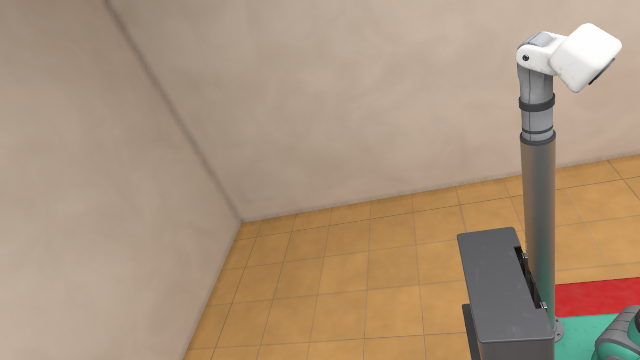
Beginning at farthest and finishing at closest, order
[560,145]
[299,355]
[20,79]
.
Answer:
[560,145] → [299,355] → [20,79]

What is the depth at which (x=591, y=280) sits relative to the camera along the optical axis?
1799 mm

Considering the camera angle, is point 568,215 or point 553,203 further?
point 568,215

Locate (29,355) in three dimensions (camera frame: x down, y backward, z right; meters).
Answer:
(0.682, -1.480, -1.129)

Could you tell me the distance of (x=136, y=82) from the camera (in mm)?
2308

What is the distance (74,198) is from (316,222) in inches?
61.13

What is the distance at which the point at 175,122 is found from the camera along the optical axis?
2588 mm

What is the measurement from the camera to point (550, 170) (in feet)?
2.11

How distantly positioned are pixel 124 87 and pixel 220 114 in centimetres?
58.7

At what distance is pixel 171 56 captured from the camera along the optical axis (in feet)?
7.69

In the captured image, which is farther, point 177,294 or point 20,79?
point 177,294

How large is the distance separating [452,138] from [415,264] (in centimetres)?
83.4

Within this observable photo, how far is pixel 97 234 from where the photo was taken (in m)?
1.86

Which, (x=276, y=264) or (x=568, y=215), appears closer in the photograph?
(x=568, y=215)

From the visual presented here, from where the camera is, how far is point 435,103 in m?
2.29

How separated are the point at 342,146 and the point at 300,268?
0.86 metres

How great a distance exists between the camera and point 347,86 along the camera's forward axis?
230.6cm

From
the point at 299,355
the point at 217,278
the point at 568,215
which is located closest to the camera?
the point at 299,355

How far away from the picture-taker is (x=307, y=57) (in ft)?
7.32

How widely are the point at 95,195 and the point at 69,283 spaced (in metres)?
0.43

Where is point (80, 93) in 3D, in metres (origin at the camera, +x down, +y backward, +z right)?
(-0.436, -1.920, -1.208)

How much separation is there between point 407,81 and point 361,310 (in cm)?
133.5

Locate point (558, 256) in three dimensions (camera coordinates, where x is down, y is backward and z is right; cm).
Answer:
(39.3, -195.4, 122.4)
